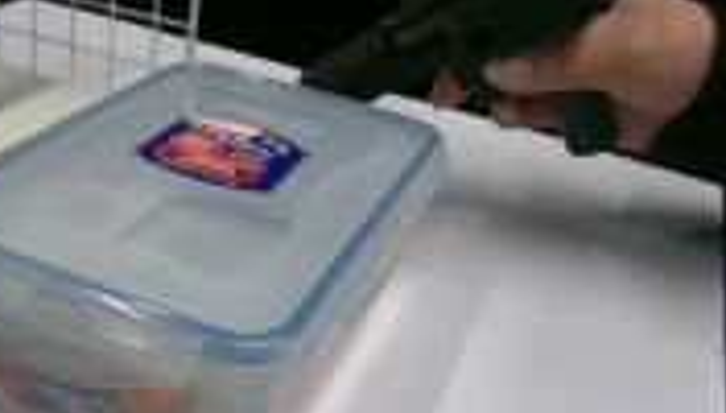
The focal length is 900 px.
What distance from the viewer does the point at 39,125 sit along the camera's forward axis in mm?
436

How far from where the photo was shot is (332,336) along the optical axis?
0.265 metres

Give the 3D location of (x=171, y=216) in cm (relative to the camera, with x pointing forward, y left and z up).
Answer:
(27.5, 6.0, -0.3)

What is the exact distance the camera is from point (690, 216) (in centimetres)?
52.6

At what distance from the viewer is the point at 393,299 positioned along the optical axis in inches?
15.13

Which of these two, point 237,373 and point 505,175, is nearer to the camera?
point 237,373

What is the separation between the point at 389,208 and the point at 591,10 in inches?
5.46

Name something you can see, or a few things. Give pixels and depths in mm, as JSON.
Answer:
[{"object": "box", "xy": [179, 237], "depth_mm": 263}]

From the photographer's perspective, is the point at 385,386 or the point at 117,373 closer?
the point at 117,373

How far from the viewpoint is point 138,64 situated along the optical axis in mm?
583

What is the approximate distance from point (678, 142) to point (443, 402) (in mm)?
191

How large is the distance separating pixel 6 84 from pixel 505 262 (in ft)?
0.917

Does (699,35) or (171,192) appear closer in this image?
(171,192)

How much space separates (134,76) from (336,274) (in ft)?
1.138

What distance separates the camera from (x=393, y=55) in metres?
0.398

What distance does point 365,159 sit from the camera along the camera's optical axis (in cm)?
33.7

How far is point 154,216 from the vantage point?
273 millimetres

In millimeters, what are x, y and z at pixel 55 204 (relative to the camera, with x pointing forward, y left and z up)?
(266, 95, 1)
